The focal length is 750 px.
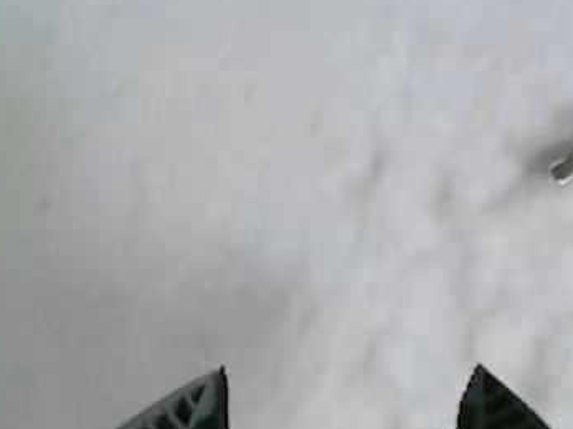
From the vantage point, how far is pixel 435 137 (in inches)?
7.26

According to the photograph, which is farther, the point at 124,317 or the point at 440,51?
the point at 440,51

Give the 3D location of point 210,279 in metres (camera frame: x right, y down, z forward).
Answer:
(-0.018, 0.015, 0.173)

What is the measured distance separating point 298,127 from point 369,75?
0.02m

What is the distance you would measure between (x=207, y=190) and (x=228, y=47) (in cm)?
3.9

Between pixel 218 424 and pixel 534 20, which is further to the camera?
pixel 534 20

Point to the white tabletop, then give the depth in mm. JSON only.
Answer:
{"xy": [73, 108], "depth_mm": 188}

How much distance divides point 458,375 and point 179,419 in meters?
0.08

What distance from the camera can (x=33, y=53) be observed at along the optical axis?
193mm

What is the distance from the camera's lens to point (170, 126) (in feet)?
0.61

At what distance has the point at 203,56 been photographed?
192mm

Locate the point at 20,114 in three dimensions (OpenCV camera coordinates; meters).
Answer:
(-0.067, -0.025, 0.187)

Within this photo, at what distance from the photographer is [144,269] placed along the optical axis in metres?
0.17

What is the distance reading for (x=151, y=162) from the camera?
18.3cm

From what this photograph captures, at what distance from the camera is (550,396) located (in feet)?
0.54

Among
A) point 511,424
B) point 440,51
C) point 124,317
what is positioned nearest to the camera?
point 511,424

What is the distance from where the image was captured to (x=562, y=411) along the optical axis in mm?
163
